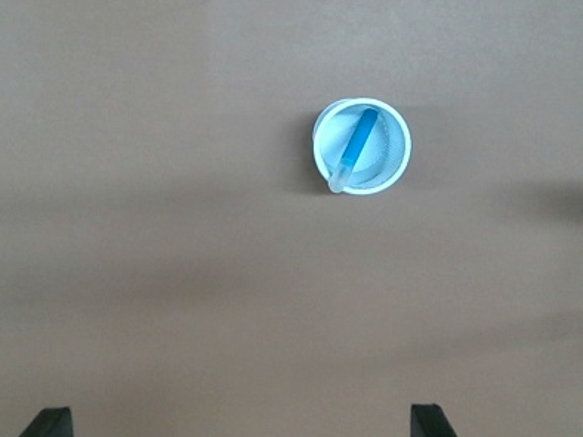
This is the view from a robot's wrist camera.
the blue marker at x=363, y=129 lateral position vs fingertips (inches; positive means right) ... +3.8
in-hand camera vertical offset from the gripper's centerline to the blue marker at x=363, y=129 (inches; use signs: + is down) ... -3.5
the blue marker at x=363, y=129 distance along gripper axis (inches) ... 16.3
